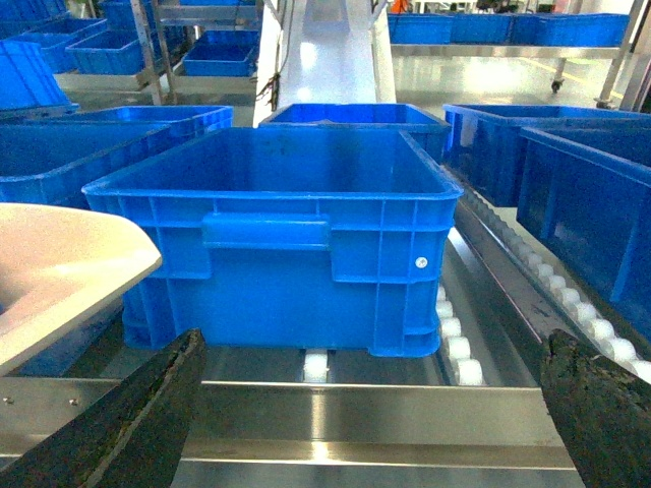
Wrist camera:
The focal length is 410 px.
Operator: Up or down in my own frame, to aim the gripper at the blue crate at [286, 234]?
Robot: Down
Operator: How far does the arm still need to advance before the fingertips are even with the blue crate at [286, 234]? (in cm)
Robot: 21.1 cm
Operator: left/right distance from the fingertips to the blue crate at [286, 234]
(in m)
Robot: Left: 0.047 m
